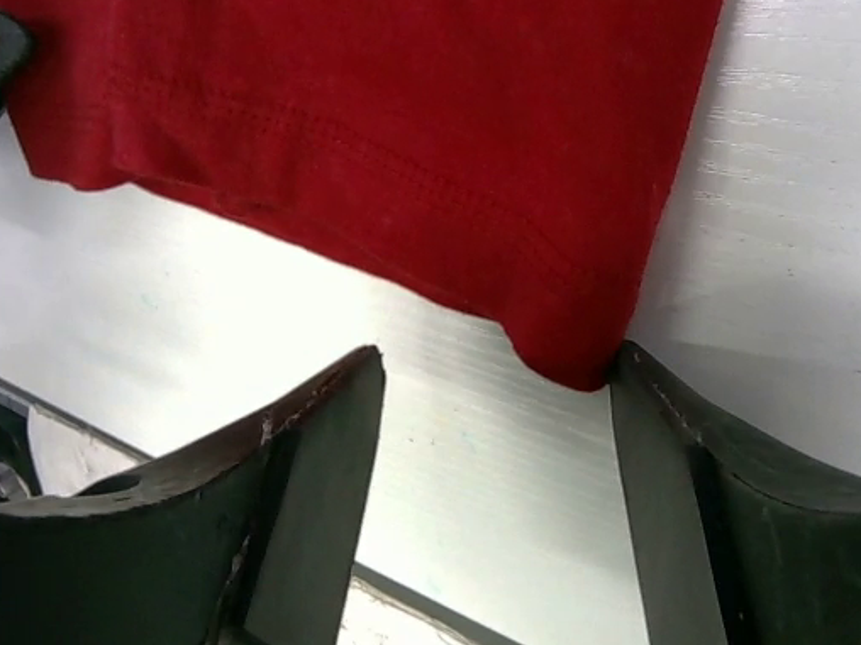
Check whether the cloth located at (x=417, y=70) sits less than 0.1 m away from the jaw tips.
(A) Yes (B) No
A
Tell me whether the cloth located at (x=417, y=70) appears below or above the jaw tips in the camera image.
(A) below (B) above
B
